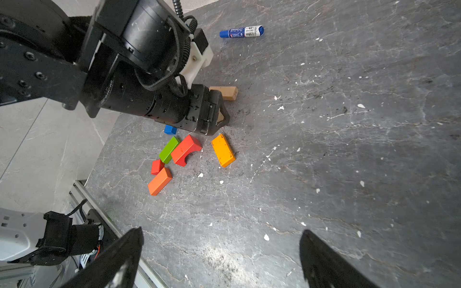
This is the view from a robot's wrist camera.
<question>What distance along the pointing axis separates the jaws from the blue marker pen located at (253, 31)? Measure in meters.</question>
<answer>0.381 meters.</answer>
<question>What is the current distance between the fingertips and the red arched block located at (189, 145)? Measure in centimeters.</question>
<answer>Around 25.6 centimeters to the red arched block located at (189, 145).</answer>
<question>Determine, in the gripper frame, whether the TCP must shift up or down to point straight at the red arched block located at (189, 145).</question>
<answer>In gripper coordinates, pointing straight at the red arched block located at (189, 145) requires the gripper to move down.</answer>
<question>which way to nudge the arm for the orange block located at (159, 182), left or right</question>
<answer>Going by the photo, left.</answer>
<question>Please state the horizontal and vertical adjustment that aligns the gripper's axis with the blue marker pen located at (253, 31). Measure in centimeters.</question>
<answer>The alignment correction needed for the blue marker pen located at (253, 31) in the tool frame is 8.1 centimeters right and 13.8 centimeters up.</answer>
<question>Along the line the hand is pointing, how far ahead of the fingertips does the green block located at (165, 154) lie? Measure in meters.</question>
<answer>Approx. 0.275 meters.</answer>
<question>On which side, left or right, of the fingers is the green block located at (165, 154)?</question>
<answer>Left, judging by the image.</answer>
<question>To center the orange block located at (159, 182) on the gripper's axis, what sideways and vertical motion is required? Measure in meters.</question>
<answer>The in-plane displacement from the gripper axis to the orange block located at (159, 182) amounts to 0.137 meters left and 0.152 meters down.</answer>
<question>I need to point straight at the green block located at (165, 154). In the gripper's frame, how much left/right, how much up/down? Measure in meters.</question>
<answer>The sideways and vertical offset from the gripper's axis to the green block located at (165, 154) is 0.128 meters left and 0.108 meters down.</answer>
